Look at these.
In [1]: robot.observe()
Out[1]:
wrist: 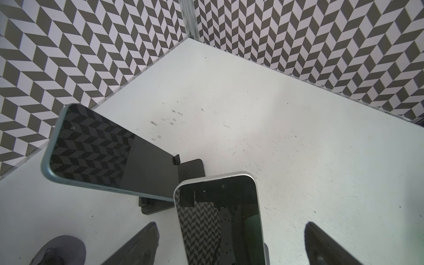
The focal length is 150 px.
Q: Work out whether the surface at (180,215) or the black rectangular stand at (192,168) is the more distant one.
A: The black rectangular stand at (192,168).
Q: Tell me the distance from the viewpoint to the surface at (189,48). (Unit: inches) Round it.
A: Approx. 19 inches.
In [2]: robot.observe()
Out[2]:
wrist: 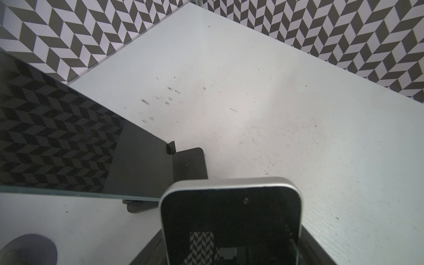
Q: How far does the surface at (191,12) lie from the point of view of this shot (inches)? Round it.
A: Approx. 16 inches.
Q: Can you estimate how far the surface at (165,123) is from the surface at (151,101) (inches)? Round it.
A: Approx. 2 inches.
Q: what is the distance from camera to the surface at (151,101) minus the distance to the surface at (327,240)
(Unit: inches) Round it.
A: Approx. 4 inches.
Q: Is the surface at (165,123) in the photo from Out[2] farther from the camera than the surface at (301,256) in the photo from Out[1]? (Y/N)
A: Y.
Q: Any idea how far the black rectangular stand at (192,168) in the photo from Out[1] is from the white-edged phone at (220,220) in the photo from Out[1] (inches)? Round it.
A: Approx. 6 inches.
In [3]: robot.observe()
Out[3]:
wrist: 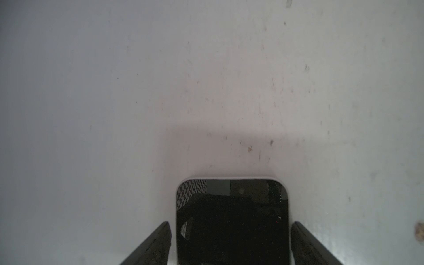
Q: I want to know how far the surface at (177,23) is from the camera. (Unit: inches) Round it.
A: Approx. 4 inches.
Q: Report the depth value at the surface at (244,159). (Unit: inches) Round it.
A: Approx. 4 inches.
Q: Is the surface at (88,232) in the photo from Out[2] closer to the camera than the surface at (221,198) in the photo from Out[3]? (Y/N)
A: N.
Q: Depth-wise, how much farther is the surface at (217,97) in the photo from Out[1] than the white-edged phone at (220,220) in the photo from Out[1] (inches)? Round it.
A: Approx. 10 inches.
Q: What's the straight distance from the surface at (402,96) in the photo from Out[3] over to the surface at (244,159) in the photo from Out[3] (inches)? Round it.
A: Approx. 4 inches.
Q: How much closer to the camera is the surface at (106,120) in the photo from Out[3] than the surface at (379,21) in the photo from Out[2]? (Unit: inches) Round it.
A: 7 inches.
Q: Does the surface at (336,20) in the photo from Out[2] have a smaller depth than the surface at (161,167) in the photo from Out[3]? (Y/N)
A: N.
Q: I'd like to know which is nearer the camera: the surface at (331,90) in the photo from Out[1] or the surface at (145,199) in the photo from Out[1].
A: The surface at (145,199) in the photo from Out[1].
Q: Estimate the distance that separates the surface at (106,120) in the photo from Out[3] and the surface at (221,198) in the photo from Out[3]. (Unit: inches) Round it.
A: Approx. 4 inches.
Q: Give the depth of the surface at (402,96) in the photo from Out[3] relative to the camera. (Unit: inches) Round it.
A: Approx. 4 inches.
